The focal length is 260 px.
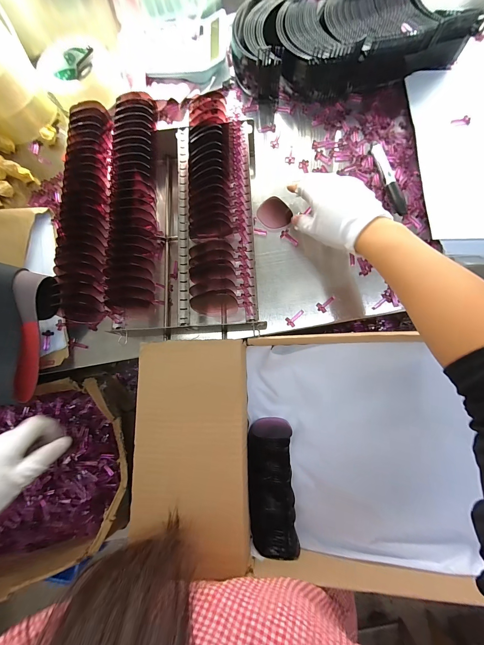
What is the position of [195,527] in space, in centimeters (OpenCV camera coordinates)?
(-5.3, 23.3, 29.4)

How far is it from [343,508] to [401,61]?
0.72m

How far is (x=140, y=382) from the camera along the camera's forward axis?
332 millimetres

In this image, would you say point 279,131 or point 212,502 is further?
point 279,131

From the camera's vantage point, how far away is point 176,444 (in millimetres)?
322

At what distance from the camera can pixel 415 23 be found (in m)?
0.40

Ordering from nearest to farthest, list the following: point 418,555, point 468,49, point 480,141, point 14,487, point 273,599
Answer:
1. point 273,599
2. point 14,487
3. point 418,555
4. point 480,141
5. point 468,49

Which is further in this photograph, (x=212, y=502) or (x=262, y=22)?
(x=262, y=22)

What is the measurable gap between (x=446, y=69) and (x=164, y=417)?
719 mm

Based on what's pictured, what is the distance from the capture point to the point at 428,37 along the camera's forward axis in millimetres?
380

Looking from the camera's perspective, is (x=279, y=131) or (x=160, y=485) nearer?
(x=160, y=485)

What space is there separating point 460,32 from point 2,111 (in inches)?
28.92

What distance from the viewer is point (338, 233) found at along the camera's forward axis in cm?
31.6

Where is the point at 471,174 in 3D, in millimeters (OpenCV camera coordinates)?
(347, -223, 393)

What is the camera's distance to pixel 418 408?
1.142 feet

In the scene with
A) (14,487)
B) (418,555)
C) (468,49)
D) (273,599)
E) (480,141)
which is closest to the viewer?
(273,599)

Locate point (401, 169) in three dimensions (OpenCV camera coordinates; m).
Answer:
(0.253, -0.244, 0.413)

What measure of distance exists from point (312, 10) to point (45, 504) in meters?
0.94

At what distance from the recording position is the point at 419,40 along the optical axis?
382mm

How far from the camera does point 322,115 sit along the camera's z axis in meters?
0.45

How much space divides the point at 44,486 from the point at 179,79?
2.522 feet

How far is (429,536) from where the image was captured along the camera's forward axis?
0.31 meters

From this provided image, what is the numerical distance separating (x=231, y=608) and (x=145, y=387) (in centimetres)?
22.1
